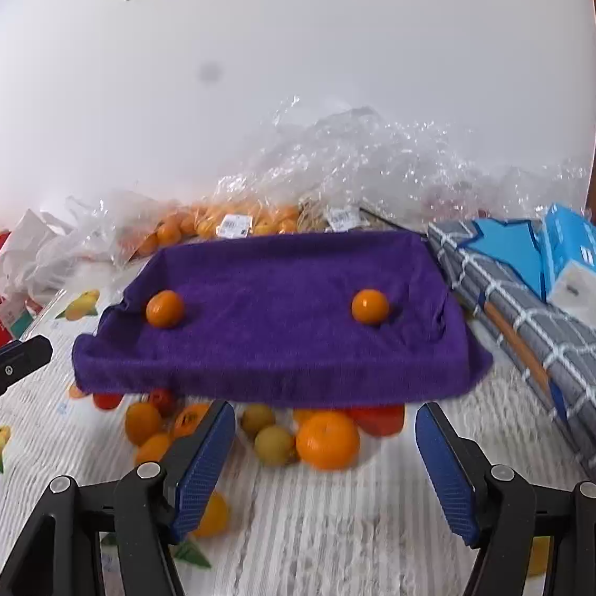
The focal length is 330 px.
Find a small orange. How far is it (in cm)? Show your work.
Pixel: (328, 436)
Opposite edges: (296, 440), (359, 440)
Apparent span = 359 − 296 = 63 px
Physical span ≈ 3.9 cm
Depth = focal length × physical span ÷ apparent span = 330 × 3.9 ÷ 63 = 20.4 cm
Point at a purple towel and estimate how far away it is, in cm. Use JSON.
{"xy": [267, 329], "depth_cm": 30.1}
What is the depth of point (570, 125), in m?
0.36
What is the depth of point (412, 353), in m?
0.26
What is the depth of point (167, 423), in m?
0.23
